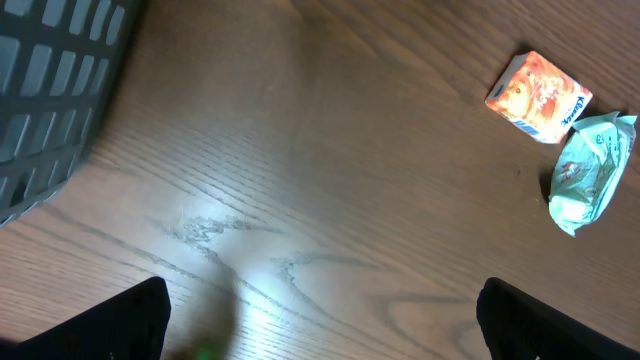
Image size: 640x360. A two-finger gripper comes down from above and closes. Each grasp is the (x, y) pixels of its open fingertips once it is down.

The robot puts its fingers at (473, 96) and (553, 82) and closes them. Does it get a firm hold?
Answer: No

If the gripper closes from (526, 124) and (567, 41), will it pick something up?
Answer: No

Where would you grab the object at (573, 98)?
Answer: [[508, 142], [557, 63]]

